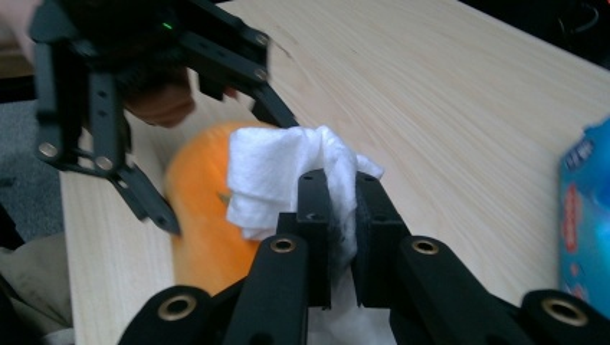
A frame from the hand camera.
What's the 3D distance the crumpled white wipe at [281, 176] to the spot at [248, 82]? (Unit: cm) A rough figure will do. Digits only.

9

The spot at [248, 82] vs the crumpled white wipe at [281, 176], which is nearer the lens?

crumpled white wipe at [281, 176]

I need to know: is the spot at [133, 56] over 20cm from the camera? True or false?

false

The spot at [166, 23] is how far from the camera? (Unit: cm) A rough figure will do. Digits only.

15

Is distance camera to the spot at [16, 327] smaller than 50cm? True or false?

true

Which object lies further away from the lens, the spot at [190, 200] or the spot at [504, 82]?

spot at [504, 82]

